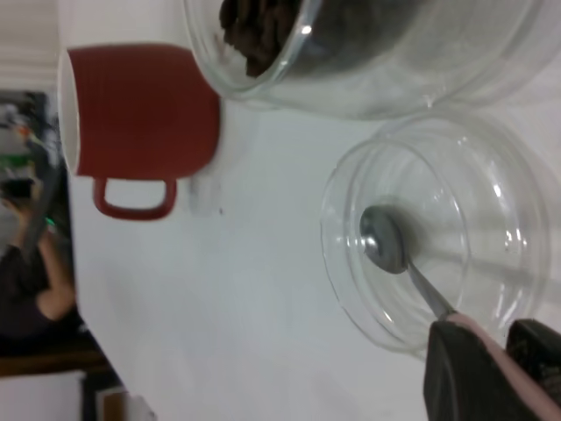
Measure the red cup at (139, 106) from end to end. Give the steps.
Real size: about 12.2 cm
Edges: (139, 45), (139, 219)
Apparent size = 219 - 45 = 174 px
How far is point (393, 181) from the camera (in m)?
0.213
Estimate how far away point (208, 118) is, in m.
0.348
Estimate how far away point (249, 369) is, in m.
0.354
